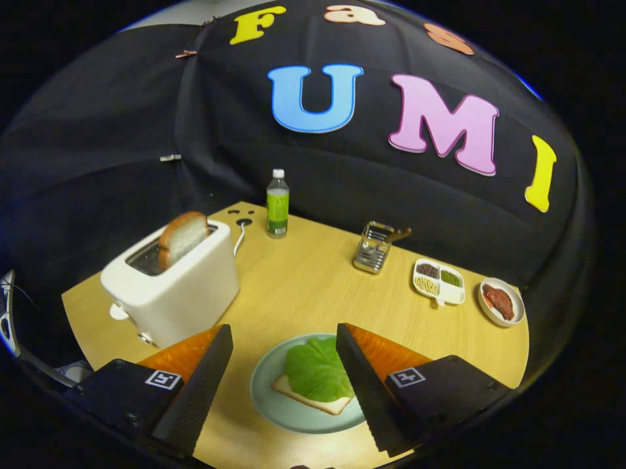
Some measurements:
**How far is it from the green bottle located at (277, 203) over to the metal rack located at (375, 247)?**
Roughly 28.8 centimeters.

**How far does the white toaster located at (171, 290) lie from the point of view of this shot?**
Roughly 19.7 centimeters.

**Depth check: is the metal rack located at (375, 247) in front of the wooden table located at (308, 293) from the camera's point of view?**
No.

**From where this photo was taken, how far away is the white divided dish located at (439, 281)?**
Roughly 47.3 centimeters.

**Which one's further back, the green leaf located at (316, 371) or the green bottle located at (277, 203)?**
The green bottle.

